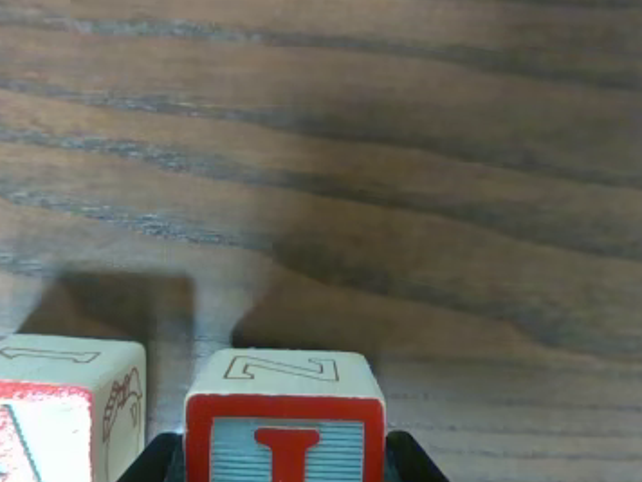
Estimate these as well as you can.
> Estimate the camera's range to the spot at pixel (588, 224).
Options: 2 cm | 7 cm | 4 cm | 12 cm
12 cm
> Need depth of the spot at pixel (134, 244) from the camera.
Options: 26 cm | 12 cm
12 cm
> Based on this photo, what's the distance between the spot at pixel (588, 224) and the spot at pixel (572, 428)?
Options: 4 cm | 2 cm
4 cm
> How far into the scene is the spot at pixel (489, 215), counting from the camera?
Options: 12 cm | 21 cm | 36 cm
12 cm
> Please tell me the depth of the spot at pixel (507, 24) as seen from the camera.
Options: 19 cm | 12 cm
12 cm
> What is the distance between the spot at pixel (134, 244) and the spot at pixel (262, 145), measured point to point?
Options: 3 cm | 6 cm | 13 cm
3 cm
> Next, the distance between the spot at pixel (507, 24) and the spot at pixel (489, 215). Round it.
4 cm.
